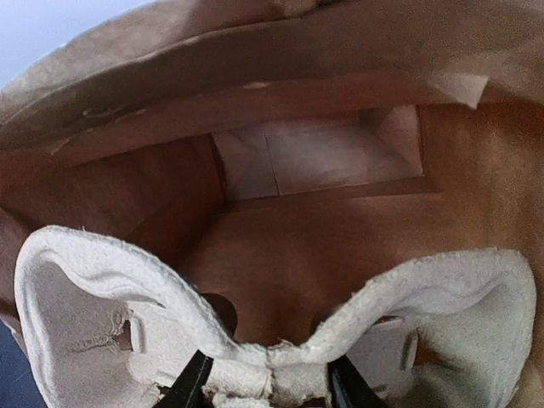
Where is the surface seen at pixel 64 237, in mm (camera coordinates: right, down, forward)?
(-58, 10, 71)

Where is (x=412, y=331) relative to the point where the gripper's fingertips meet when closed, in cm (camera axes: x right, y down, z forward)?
(5.6, -0.1, 0.4)

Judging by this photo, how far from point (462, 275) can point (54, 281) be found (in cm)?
13.1

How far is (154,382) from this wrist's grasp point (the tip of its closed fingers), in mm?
66

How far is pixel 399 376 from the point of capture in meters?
0.098

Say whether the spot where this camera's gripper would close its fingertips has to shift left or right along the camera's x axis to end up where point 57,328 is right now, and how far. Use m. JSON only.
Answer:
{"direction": "left", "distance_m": 0.085}

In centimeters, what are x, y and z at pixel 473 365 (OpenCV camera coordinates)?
(8.5, 6.7, 8.6)

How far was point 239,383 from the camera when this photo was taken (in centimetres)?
6.1

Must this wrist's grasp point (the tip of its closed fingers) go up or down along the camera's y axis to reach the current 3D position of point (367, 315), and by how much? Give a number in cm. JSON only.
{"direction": "up", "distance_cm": 2.8}

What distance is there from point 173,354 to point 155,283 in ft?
0.206

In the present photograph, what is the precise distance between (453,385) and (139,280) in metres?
0.131

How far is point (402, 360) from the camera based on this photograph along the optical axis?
3.84 inches

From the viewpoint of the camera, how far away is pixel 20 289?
8.0cm

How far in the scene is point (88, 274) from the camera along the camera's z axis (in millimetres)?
70

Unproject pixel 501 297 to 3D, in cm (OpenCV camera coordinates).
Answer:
(7.6, 3.1, 7.0)

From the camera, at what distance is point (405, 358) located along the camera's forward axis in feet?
0.320

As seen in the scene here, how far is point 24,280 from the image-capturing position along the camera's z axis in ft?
0.260

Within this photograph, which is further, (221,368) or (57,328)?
(57,328)

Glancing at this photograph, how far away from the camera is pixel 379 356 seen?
9.6 cm

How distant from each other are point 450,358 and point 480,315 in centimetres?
2.8

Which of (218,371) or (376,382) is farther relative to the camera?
(376,382)

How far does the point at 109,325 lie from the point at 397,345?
4.74 inches

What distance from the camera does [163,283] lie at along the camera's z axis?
2.46 inches

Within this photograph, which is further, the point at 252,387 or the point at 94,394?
the point at 94,394

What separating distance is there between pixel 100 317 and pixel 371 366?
11.3cm
